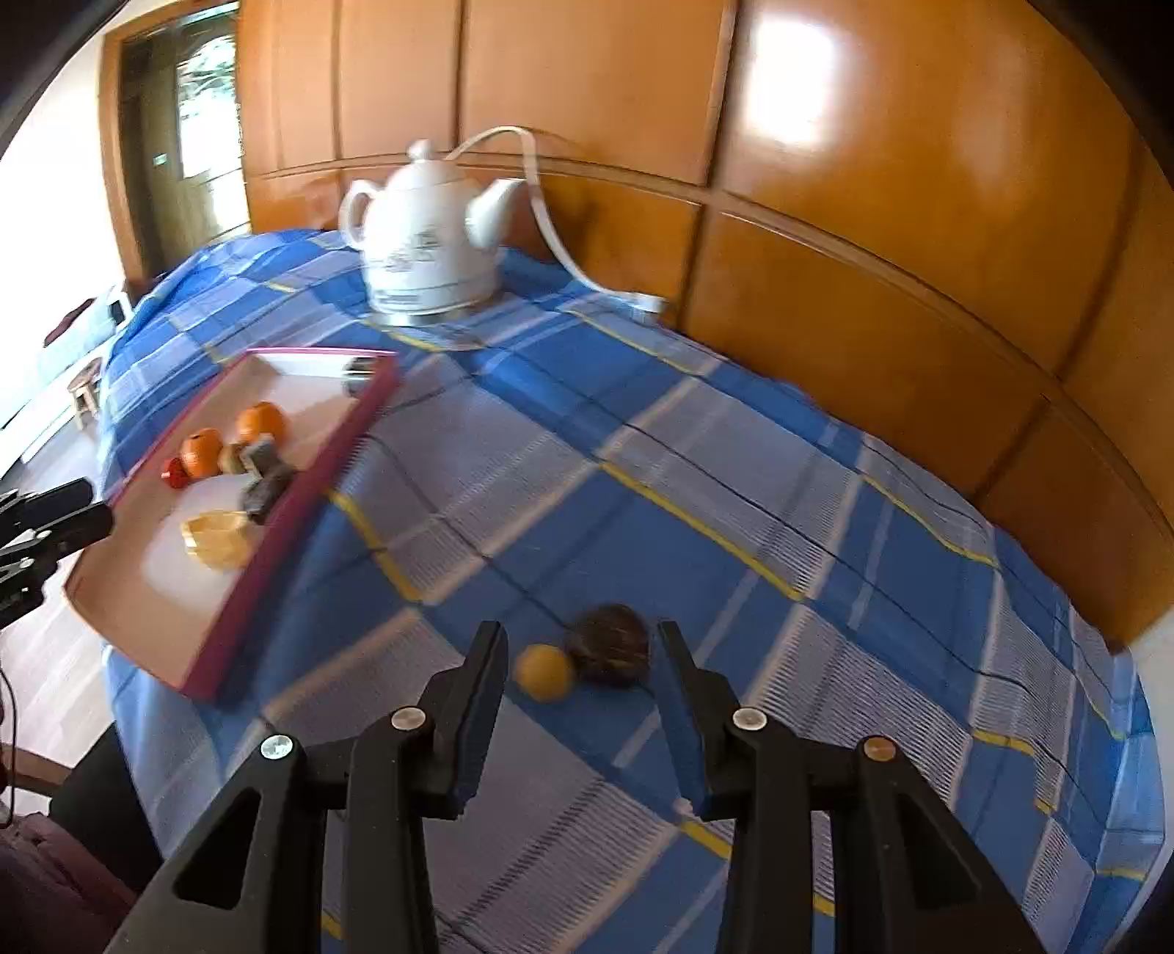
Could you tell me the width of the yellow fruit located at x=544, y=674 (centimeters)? 2.9 centimeters
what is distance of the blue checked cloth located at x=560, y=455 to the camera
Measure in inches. 12.3 inches
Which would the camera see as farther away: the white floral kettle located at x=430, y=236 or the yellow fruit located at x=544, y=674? The white floral kettle
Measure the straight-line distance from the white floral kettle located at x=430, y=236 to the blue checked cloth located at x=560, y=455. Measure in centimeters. 25.7 centimeters
